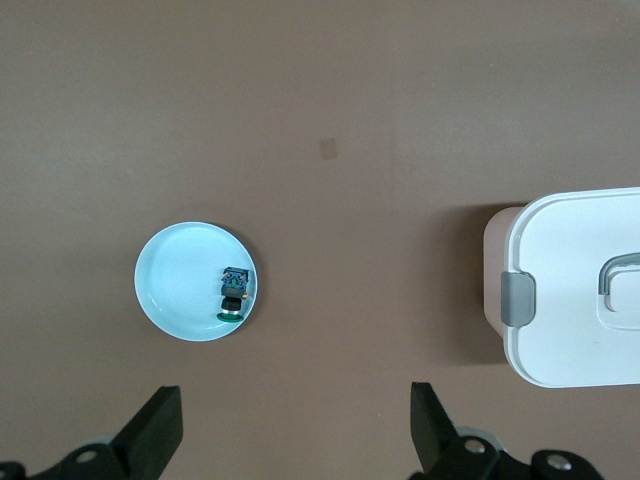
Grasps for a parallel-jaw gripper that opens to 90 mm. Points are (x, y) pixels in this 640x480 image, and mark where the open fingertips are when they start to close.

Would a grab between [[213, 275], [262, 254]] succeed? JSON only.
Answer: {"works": true}

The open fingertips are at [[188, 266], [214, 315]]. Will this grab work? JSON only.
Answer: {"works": false, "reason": "misses"}

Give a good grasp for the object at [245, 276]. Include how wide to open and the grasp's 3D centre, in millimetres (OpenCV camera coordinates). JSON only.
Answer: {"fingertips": [[217, 304], [239, 332]], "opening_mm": 57, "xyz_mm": [-147, 116, 602]}

